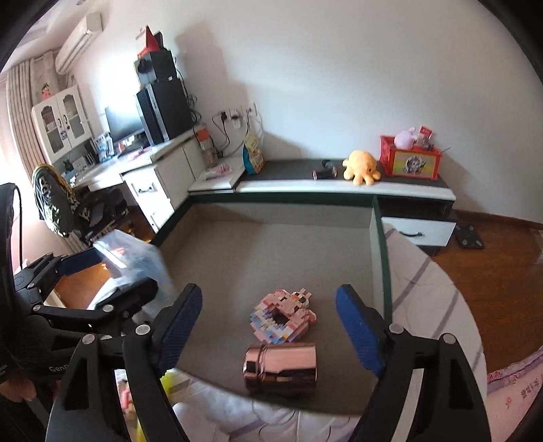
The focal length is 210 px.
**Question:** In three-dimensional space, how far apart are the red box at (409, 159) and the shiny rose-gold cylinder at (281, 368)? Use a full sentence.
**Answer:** The distance of the red box at (409, 159) from the shiny rose-gold cylinder at (281, 368) is about 112.6 centimetres.

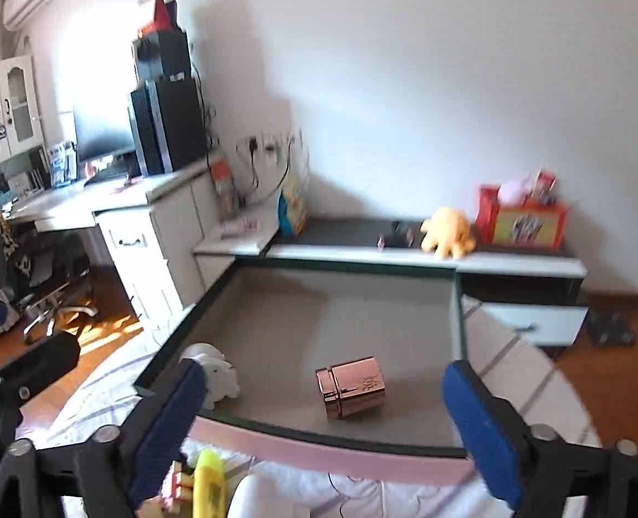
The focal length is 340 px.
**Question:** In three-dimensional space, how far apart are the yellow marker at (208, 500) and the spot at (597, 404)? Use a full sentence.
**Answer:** The distance of the yellow marker at (208, 500) from the spot at (597, 404) is about 134.7 centimetres.

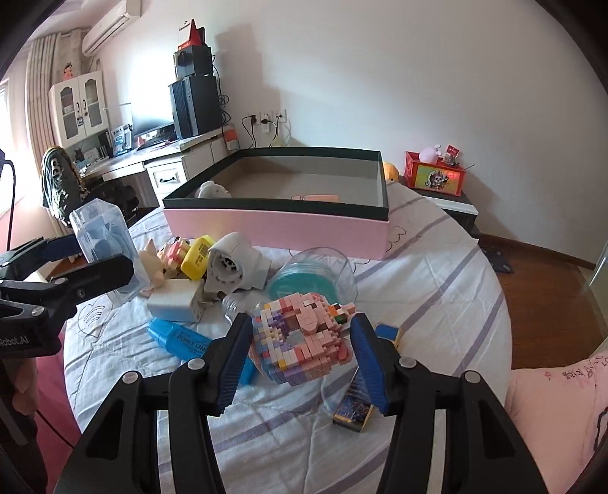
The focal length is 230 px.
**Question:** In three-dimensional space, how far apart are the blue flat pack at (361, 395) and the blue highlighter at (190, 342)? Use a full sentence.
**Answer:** The distance of the blue flat pack at (361, 395) from the blue highlighter at (190, 342) is about 12.7 centimetres.

